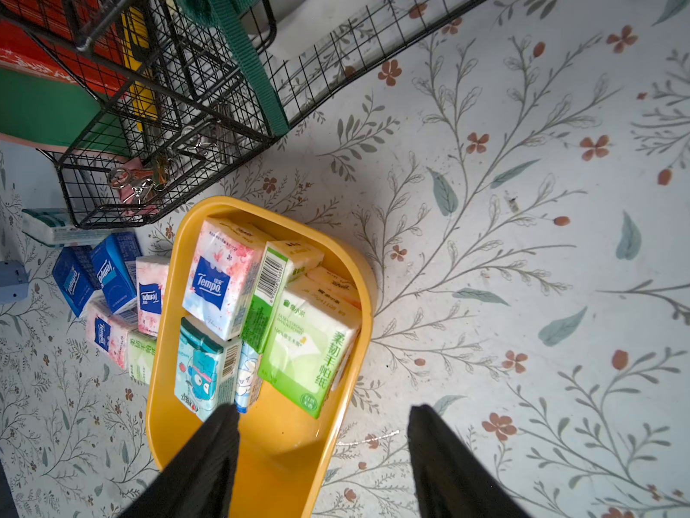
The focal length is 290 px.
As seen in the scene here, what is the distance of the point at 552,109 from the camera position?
0.628ft

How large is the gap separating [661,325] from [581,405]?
6.4 centimetres

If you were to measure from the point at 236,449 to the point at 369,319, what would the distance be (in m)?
0.10

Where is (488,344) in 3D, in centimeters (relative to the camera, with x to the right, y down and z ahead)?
(10.3, 5.7, 21.9)

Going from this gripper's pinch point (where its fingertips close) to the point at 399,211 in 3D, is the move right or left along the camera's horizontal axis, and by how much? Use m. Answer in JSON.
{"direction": "right", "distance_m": 0.048}

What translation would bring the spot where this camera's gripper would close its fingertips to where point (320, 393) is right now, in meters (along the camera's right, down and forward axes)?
(-0.012, 0.035, 0.100)

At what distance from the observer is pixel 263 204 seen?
273 mm

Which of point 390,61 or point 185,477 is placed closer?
point 185,477

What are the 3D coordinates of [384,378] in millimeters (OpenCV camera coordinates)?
(32, 94, 249)

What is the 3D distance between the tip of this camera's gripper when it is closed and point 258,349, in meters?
0.13

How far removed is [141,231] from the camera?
335mm

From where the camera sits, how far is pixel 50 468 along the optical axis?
475 millimetres

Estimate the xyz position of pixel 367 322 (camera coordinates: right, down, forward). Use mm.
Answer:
(12, 35, 175)

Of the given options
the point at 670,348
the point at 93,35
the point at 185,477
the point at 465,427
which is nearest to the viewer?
the point at 185,477

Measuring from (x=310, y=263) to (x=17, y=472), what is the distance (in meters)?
0.77

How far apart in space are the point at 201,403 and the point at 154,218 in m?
0.20

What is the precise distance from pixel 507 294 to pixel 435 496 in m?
0.16

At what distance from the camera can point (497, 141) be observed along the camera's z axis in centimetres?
20.3

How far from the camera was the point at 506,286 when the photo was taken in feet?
0.69

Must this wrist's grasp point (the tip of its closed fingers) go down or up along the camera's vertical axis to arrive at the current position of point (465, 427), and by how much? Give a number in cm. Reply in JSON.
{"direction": "down", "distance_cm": 7.1}

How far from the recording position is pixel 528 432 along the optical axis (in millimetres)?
216

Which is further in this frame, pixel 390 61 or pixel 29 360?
pixel 29 360

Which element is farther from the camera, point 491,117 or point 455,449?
point 491,117

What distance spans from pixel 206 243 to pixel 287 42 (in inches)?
5.91

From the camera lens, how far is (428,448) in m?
0.08

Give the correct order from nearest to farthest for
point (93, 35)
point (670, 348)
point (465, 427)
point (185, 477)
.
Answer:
point (185, 477), point (93, 35), point (670, 348), point (465, 427)

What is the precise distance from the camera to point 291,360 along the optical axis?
19.9 cm
